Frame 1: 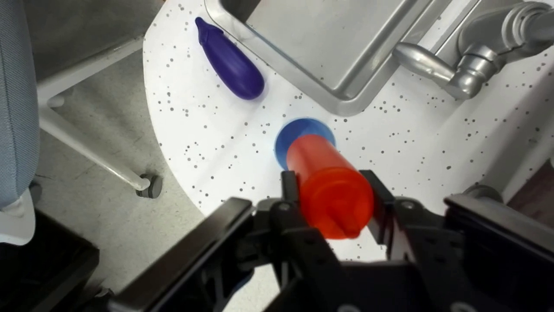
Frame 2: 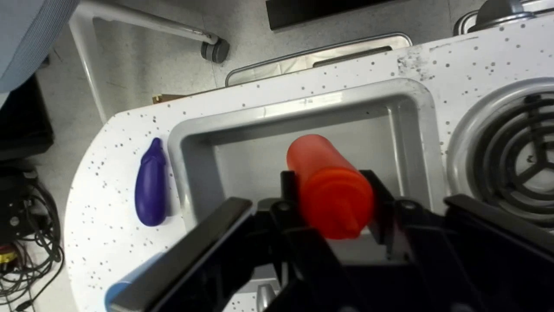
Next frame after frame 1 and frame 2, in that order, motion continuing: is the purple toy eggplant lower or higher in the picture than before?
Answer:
Lower
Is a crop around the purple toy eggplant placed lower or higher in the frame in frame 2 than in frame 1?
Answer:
Lower
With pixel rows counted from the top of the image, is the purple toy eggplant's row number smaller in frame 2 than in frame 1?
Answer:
No
